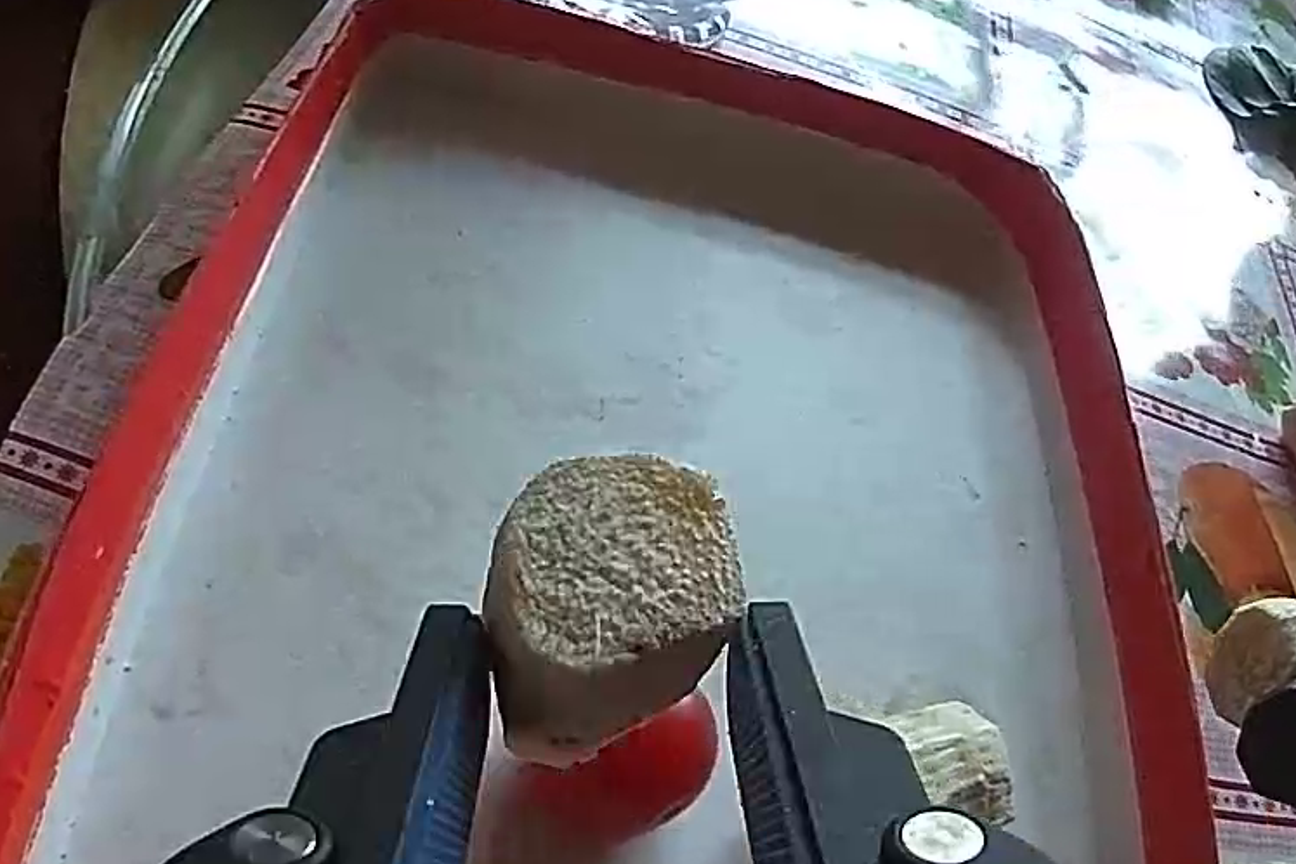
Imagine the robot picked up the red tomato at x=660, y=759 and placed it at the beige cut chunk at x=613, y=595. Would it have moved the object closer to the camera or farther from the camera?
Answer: closer
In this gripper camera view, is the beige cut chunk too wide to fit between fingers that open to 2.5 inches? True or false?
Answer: False.
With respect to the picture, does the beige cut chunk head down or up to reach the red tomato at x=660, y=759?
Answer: down
